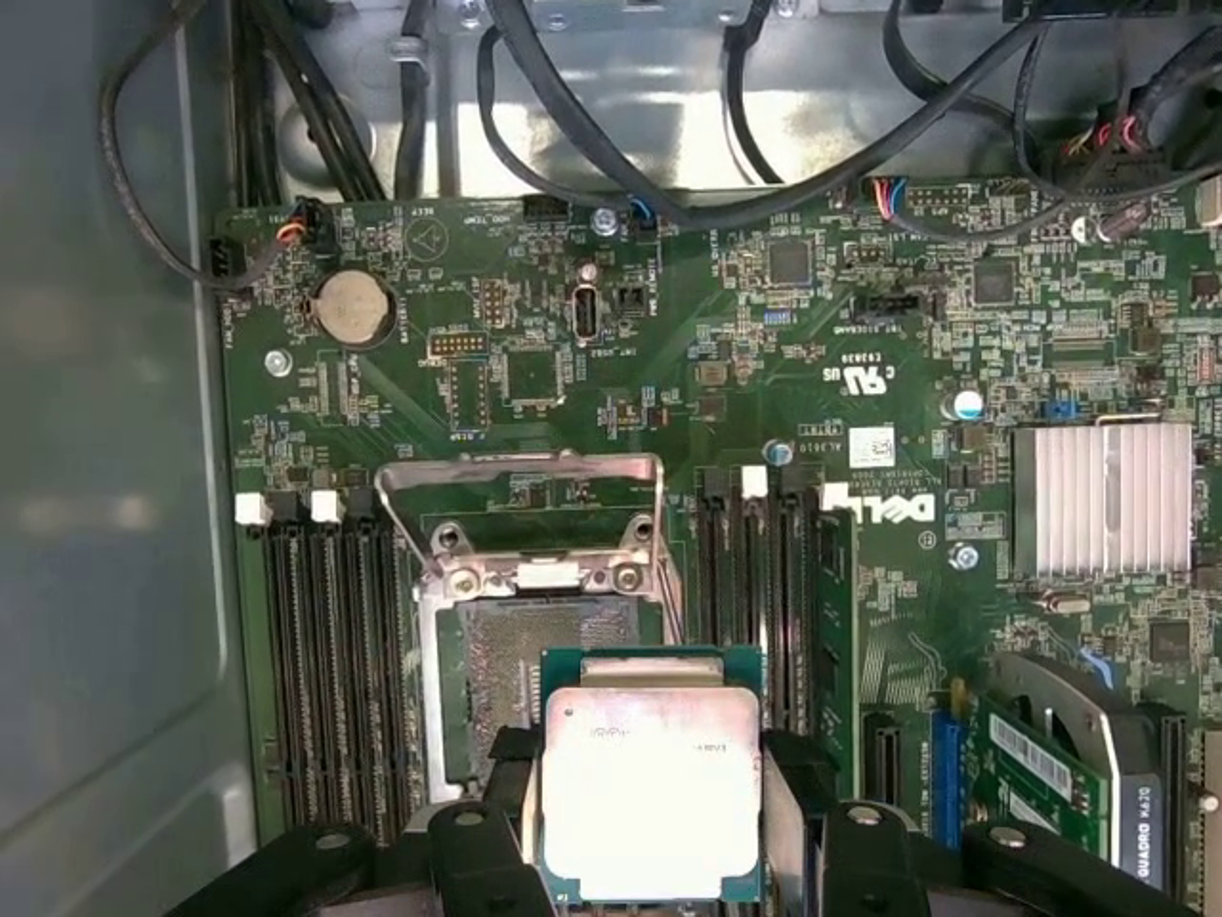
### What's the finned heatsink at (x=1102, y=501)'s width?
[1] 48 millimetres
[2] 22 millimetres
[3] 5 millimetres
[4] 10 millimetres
1

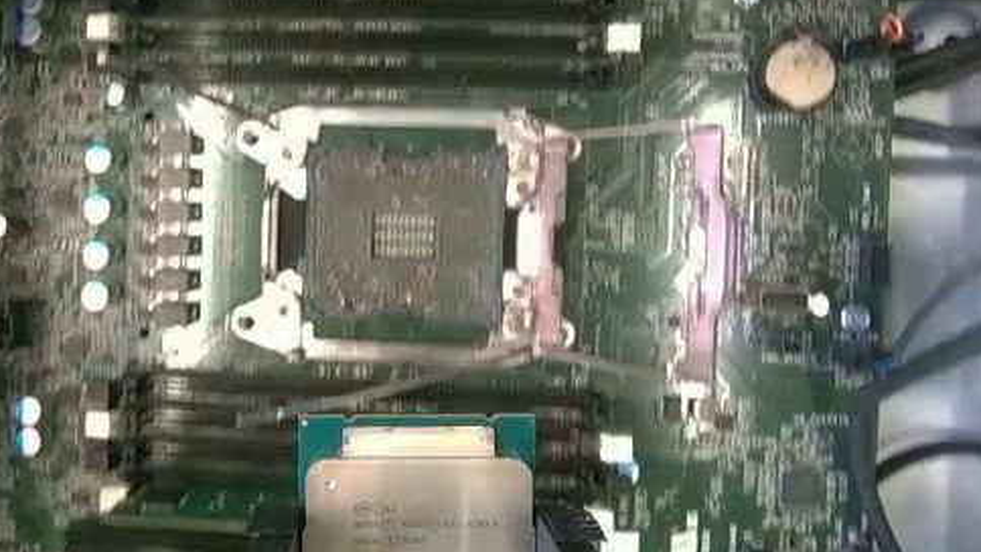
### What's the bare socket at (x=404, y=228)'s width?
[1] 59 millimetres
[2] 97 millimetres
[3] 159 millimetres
1

